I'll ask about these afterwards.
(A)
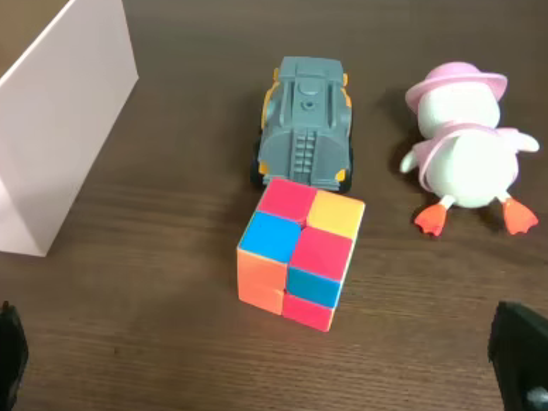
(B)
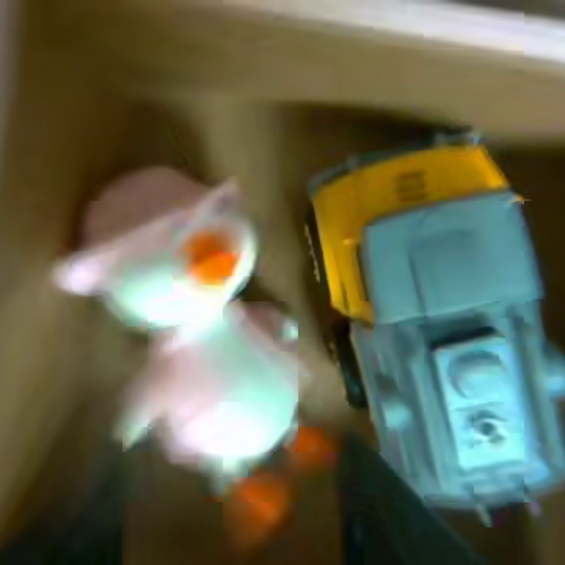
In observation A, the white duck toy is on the right.
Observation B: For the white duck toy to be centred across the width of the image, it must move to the right.
